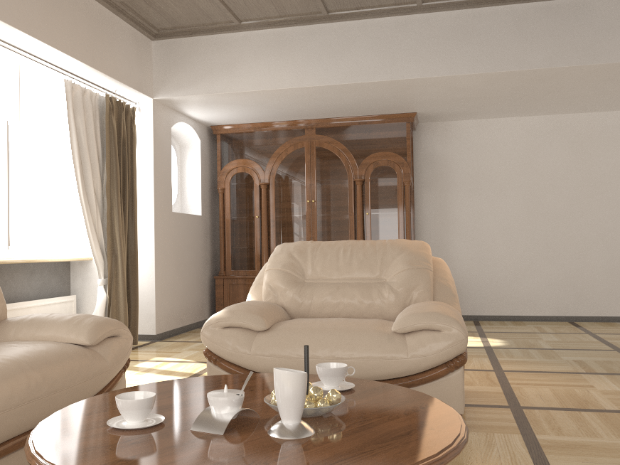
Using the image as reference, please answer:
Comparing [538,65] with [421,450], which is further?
[538,65]

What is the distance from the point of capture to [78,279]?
6082 mm

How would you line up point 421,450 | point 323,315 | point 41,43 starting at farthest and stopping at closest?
point 41,43 → point 323,315 → point 421,450

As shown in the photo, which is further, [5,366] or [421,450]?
[5,366]

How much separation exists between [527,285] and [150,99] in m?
4.53

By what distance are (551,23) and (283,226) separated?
134 inches

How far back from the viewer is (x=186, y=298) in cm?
665

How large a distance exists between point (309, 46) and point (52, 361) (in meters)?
4.05

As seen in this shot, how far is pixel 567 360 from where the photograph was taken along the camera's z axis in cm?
467

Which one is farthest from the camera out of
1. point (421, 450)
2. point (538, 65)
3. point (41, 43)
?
point (538, 65)

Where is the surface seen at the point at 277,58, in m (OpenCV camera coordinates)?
(-0.29, -1.58, 5.72)

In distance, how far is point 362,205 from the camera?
7.04 m

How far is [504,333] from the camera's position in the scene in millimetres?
6184

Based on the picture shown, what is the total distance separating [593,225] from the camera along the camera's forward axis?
7.03 metres

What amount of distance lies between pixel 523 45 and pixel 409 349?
342 centimetres

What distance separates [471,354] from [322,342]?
2.35m

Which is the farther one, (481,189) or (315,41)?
(481,189)

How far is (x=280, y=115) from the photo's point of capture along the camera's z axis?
6845mm

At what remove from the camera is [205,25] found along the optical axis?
574 cm

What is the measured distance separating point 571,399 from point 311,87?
11.3 ft

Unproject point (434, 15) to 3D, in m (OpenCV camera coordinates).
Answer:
(1.06, -1.86, 5.45)

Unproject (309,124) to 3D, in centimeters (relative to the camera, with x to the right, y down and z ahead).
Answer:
(-1, -121, 708)

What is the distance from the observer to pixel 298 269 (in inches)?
145
